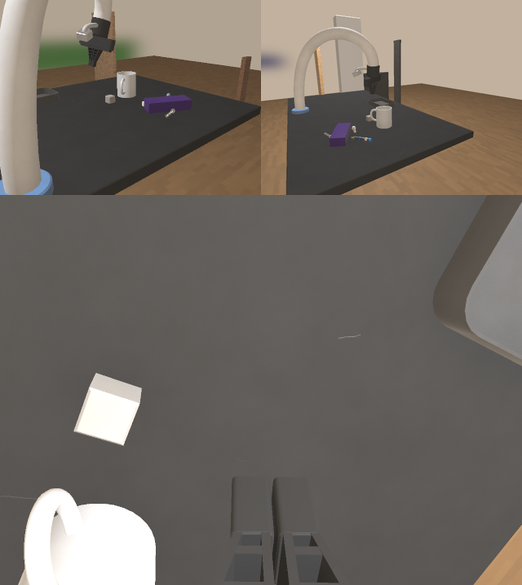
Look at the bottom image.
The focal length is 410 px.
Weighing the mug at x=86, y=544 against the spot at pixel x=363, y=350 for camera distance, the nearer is the mug at x=86, y=544.
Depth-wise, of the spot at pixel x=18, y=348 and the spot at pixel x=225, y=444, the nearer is the spot at pixel x=18, y=348.
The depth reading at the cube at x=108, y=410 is 20 cm.
